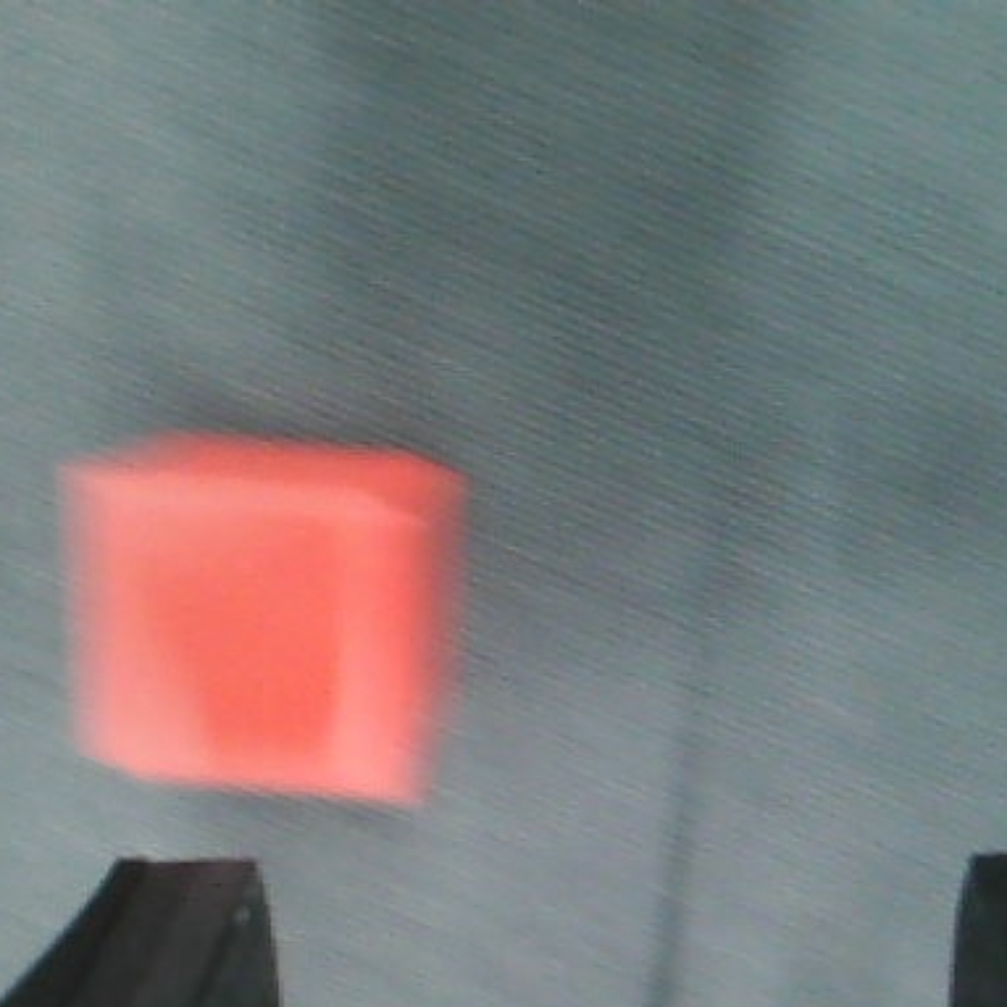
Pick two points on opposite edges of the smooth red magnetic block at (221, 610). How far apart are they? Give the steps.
Physical span ≈ 5.2 cm
Endpoints: (71, 597), (453, 632)
Apparent span = sqrt((453 - 71)^2 + (632 - 597)^2) = 384 px
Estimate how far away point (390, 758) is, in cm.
14.8
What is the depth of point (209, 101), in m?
0.162
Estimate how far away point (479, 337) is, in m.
0.168
